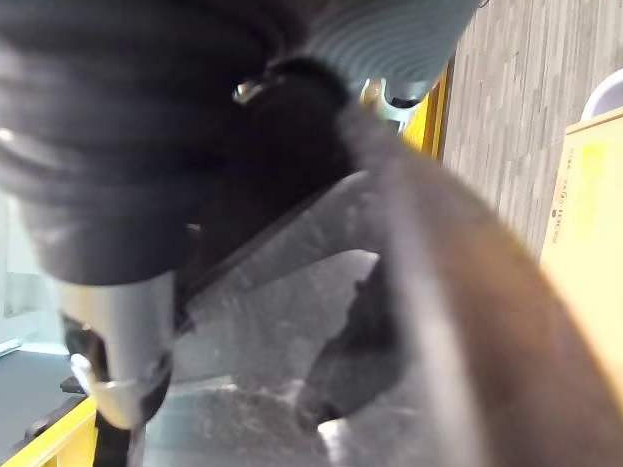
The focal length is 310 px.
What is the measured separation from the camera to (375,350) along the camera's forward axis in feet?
0.252

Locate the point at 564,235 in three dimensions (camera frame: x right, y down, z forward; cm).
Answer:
(26.9, 0.3, 35.0)

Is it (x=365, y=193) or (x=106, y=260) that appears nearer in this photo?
(x=106, y=260)

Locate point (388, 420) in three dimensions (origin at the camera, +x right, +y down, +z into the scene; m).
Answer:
(0.020, 0.049, 0.082)

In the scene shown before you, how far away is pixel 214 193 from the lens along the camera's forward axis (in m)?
0.082

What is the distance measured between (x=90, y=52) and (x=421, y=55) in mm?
73

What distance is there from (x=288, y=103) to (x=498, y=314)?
84 mm

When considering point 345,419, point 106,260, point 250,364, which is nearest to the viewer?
point 106,260

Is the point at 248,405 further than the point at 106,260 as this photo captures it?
Yes

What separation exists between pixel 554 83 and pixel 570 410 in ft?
4.493

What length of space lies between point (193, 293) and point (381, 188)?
65 mm

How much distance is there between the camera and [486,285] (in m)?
0.094

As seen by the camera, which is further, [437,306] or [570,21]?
[570,21]

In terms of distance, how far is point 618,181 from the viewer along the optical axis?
298 millimetres

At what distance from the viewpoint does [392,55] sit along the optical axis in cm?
7.6

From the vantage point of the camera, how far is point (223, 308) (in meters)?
0.106

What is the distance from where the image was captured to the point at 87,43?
40 millimetres

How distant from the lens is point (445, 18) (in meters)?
0.075

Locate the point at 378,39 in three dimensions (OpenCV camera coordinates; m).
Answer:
(0.014, -0.042, 0.071)

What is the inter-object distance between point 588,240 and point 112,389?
402mm

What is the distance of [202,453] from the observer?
8.2cm

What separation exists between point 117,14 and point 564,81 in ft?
4.590

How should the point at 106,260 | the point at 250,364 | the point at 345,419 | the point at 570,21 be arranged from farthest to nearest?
the point at 570,21
the point at 250,364
the point at 345,419
the point at 106,260
